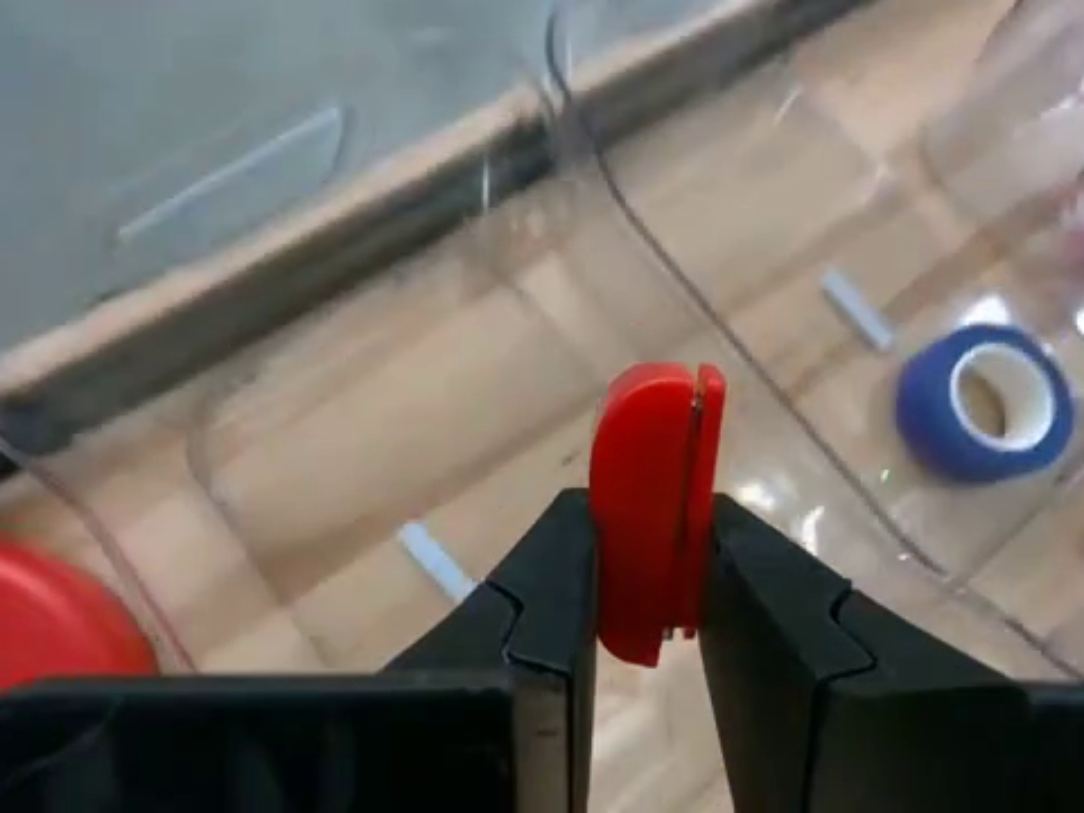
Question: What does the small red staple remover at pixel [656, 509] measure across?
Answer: 1.5 cm.

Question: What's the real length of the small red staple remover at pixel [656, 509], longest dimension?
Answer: 4.0 cm.

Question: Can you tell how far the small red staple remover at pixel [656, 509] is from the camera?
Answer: 9.2 cm.

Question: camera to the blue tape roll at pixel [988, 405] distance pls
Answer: 29.8 cm.

